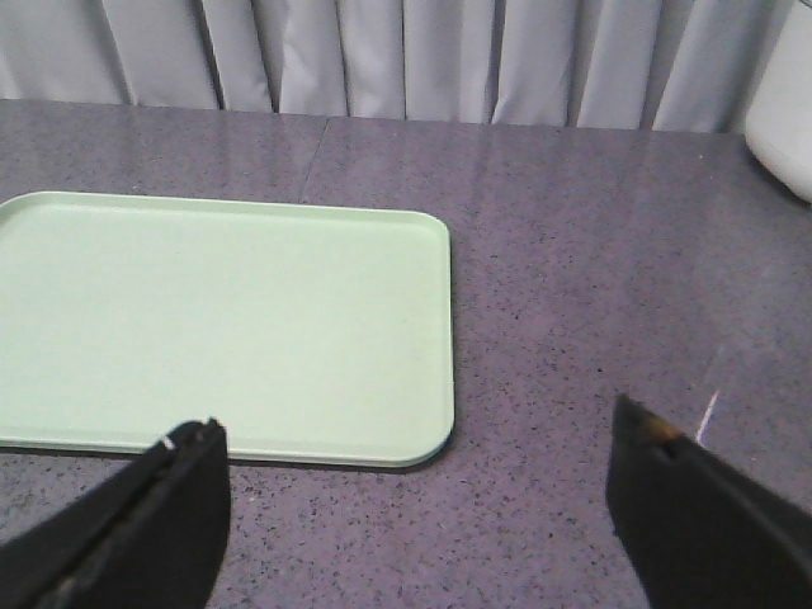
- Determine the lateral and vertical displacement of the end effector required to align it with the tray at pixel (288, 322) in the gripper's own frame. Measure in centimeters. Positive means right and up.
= -8.4, -10.3
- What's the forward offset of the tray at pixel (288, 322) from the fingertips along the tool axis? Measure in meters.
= 0.300
